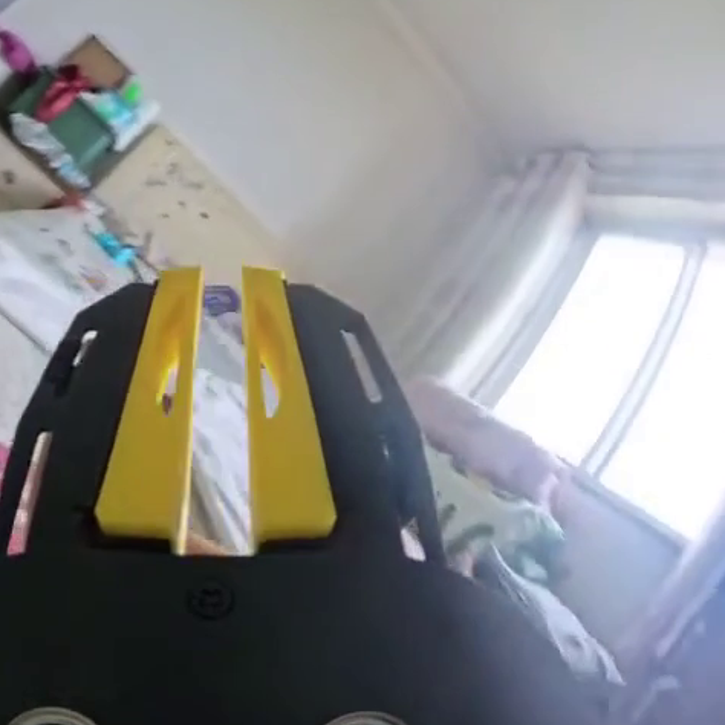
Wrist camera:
In this image, the depth of the spot at (14, 113) is roughly 5 feet.
The distance from the camera to the spot at (317, 247) is 10 feet.
As for the spot at (517, 522) and the spot at (533, 3), the farther away is the spot at (533, 3).
The distance from the camera to the spot at (37, 91) is 5 feet.
Along the camera's viewing axis, the spot at (152, 49) is 7 feet out.
The distance from the camera to the spot at (22, 139) comes out to 5 feet.
